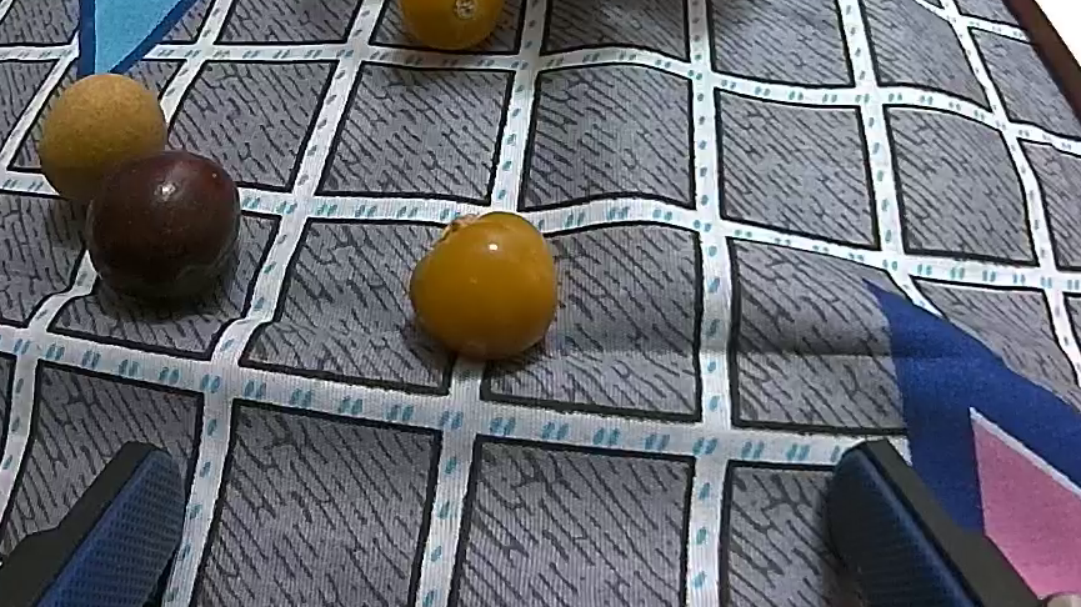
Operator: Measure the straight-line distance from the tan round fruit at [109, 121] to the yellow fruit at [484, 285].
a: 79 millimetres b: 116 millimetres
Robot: a
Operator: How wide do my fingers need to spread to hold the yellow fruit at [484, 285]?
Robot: 22 millimetres
